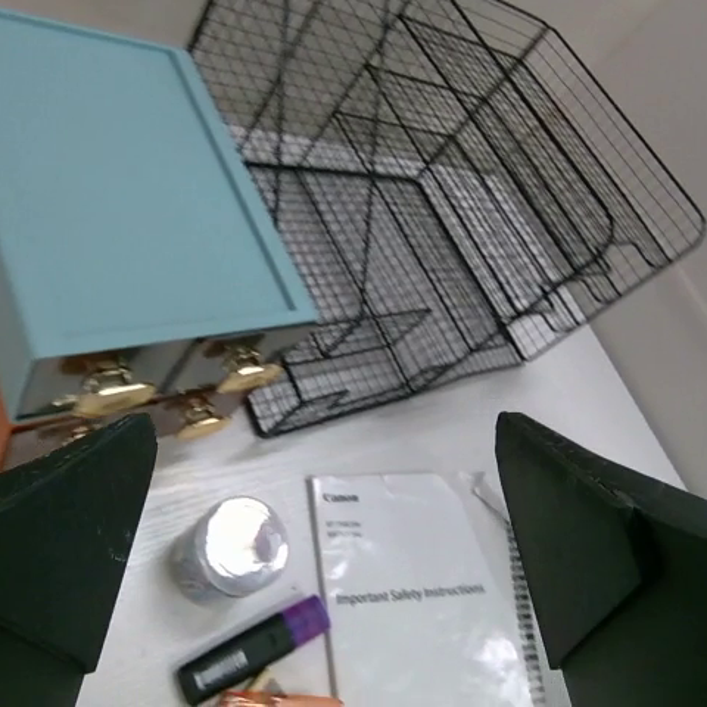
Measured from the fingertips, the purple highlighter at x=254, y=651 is 27.4cm away.
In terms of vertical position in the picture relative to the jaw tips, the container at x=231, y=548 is further down.
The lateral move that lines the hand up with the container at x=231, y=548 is 6.2cm to the left.
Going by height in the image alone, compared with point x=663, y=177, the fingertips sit lower.
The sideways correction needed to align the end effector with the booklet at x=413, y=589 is 6.3cm to the right.
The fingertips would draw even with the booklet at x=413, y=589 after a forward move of 6.8cm.
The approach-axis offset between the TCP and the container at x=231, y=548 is 5.1cm.
